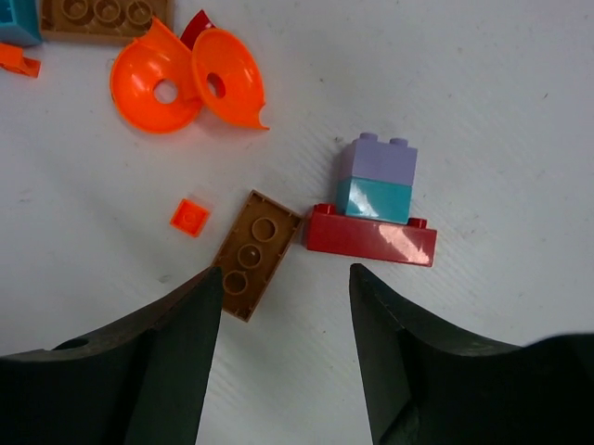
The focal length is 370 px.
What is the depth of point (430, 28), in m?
0.212
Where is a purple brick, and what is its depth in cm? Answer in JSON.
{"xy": [374, 159], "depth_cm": 17.9}
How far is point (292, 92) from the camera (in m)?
0.205
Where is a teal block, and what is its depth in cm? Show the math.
Pixel: (362, 198)
Endpoints: (337, 194), (410, 205)
Apparent size = √((410 − 337)² + (205 − 194)²) = 74 px
Actual size ≈ 3.7 cm
Distance from the camera = focal length × actual size / apparent size = 370 × 3.7 / 74 = 18.5 cm
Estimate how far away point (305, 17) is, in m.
0.205
